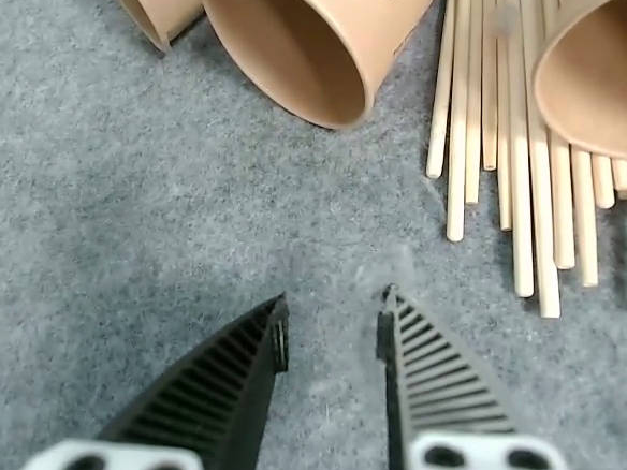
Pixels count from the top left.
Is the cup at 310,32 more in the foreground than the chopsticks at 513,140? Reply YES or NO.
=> NO
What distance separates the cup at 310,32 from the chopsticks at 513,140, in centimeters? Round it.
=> 10
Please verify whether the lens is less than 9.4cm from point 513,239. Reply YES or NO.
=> NO
